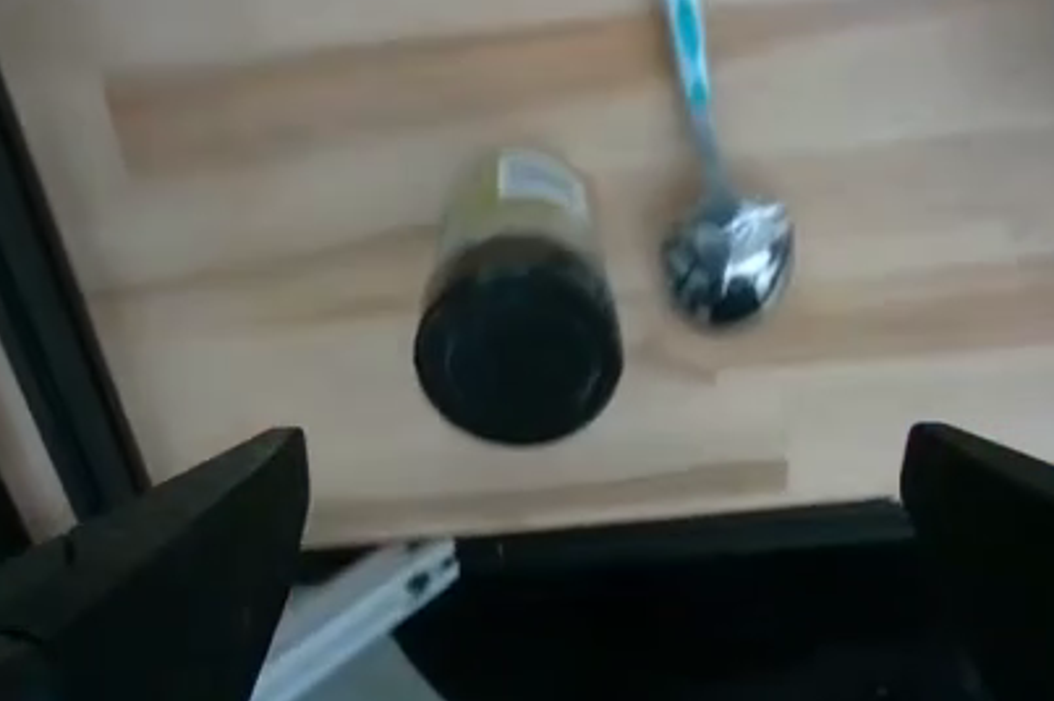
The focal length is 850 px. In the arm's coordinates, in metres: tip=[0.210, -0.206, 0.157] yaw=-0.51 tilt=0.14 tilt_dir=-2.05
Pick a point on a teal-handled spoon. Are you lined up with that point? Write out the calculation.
Teal-handled spoon: pixel (725, 260)
Where the gripper would land: (562, 111)
Gap right in the image ≈ 0.053 m
Gap up in the image ≈ -0.046 m
Image right, in the arm's axes = (cos(yaw), sin(yaw)) = (cos(-0.51), sin(-0.51)) = (0.873, -0.488)
Image up, in the arm's axes = (-sin(yaw), cos(yaw)) = (0.488, 0.873)
Move = gap right × image right + gap up × image up = 0.053 × (0.873, -0.488) + (-0.046) × (0.488, 0.873) = (0.024, -0.066) m
Goal = tip + move = (0.210, -0.206) + (0.024, -0.066) = (0.234, -0.272) m
Length of the move = √(0.024² + (-0.066)²) = 0.070 m
Lined up (within 0.02 m)? 0.070 ≥ 0.02, so no
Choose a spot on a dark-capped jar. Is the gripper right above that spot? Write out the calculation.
Dark-capped jar: pixel (521, 325)
Where the gripper would land: (562, 111)
Gap right in the image ≈ -0.013 m
Gap up in the image ≈ -0.016 m
Image right, in the arm's axes = (cos(yaw), sin(yaw)) = (cos(-0.51), sin(-0.51)) = (0.873, -0.488)
Image up, in the arm's axes = (-sin(yaw), cos(yaw)) = (0.488, 0.873)
Move = gap right × image right + gap up × image up = -0.013 × (0.873, -0.488) + (-0.016) × (0.488, 0.873) = (-0.019, -0.008) m
Goal = tip + move = (0.210, -0.206) + (-0.019, -0.008) = (0.191, -0.214) m
Length of the move = √((-0.019)² + (-0.008)²) = 0.021 m
Lined up (within 0.02 m)? 0.021 ≥ 0.02, so no
